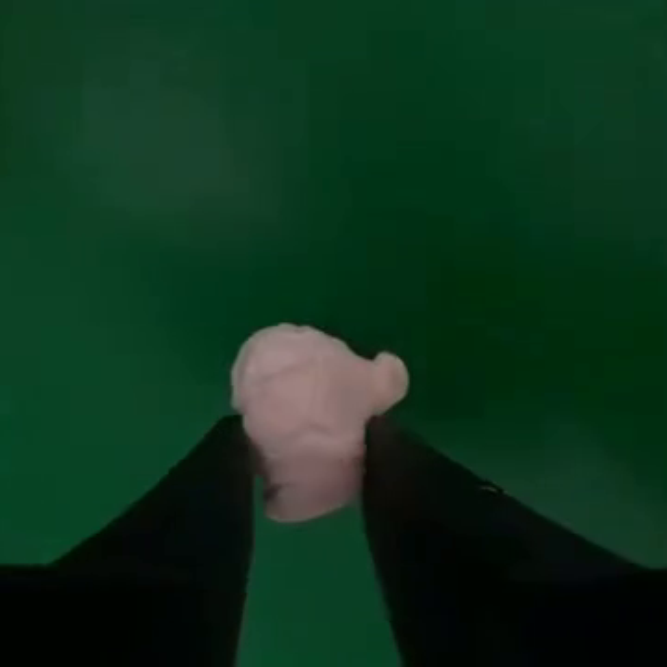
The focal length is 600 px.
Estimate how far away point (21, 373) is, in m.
0.139
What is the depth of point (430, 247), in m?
0.111
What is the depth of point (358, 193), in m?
0.111
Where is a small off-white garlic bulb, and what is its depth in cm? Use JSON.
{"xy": [308, 402], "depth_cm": 10.6}
